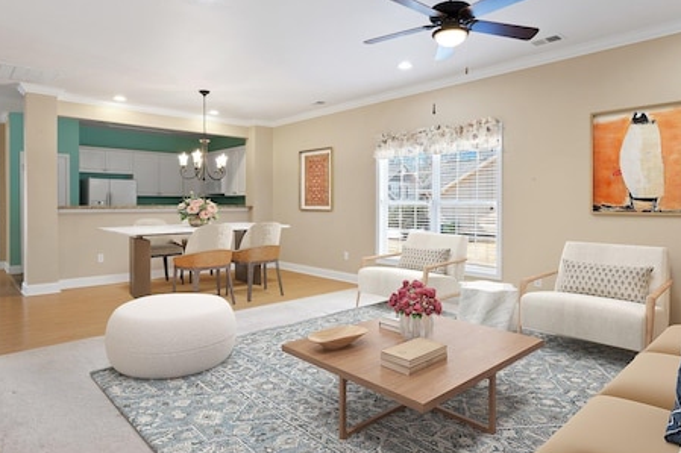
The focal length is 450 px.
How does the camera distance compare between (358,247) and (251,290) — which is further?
(358,247)

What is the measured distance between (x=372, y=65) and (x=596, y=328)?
321cm

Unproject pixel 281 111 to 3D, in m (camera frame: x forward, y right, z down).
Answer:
(6.93, -0.92, -1.81)

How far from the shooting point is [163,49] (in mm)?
4138

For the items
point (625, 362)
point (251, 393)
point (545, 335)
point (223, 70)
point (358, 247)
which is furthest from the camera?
point (358, 247)

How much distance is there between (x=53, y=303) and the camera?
200 inches

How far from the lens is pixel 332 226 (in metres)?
6.71

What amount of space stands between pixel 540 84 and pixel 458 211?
1.60 metres

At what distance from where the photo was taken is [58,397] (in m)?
2.70

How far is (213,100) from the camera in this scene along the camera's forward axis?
6226mm

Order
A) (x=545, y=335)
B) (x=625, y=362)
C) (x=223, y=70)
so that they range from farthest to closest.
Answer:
(x=223, y=70), (x=545, y=335), (x=625, y=362)

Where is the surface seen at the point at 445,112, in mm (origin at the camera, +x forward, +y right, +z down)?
(5199, 1234, -1346)

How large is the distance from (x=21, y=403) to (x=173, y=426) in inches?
39.6

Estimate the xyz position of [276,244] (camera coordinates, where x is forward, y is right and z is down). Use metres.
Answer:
(5.54, -0.78, 0.21)

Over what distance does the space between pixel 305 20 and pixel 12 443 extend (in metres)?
3.24

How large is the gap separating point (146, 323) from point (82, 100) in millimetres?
4435

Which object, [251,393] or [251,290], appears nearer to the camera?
[251,393]

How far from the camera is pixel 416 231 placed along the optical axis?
517 centimetres

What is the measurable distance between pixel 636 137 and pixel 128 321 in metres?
4.21

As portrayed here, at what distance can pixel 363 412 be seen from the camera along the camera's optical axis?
8.13 ft

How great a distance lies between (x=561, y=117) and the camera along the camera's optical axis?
4211 millimetres

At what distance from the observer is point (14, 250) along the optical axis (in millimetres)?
6982
